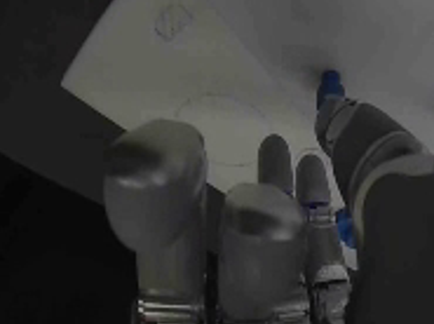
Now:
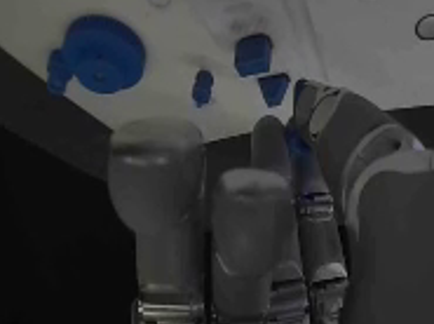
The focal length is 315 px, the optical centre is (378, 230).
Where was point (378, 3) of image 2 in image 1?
out of view
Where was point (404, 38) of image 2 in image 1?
out of view
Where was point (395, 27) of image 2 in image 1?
out of view
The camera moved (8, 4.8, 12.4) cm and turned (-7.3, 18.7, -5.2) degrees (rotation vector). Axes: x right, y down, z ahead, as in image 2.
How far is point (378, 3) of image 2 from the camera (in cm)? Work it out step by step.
In image 1: out of view, so can't triangulate
Estimated depth ≈ 17.4 cm
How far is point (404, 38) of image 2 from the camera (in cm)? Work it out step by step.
In image 1: out of view, so can't triangulate
Estimated depth ≈ 20.4 cm
